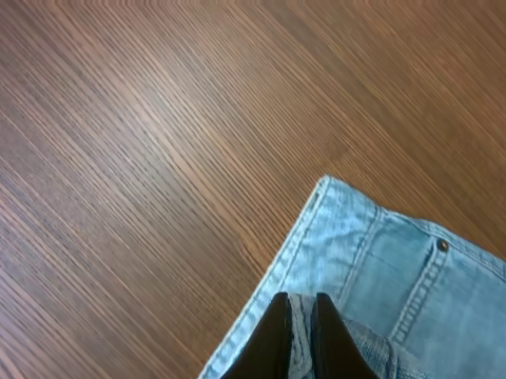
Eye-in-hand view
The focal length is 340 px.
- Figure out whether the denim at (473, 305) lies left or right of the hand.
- Right
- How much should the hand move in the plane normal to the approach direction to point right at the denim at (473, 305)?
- Right 11.8cm, down 10.5cm
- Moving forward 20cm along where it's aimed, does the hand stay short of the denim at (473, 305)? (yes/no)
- No
